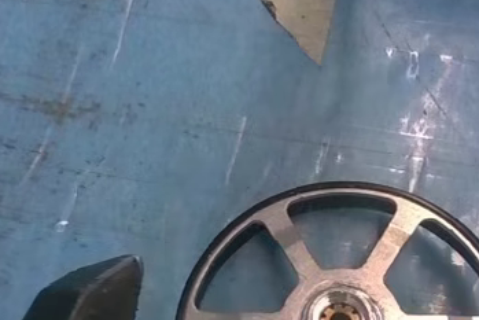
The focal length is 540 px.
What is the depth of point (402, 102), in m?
0.17
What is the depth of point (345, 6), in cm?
18.1
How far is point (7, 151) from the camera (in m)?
0.19
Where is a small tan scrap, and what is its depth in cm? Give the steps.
Location: (302, 10)
Opposite edges: (268, 9), (330, 24)
Size in pixels = sqrt((330 - 268)**2 + (24 - 9)**2) = 64 px
Real size ~ 2.1 cm
Depth = focal length * real size / size in pixels = 540 * 2.1 / 64 = 17.7 cm
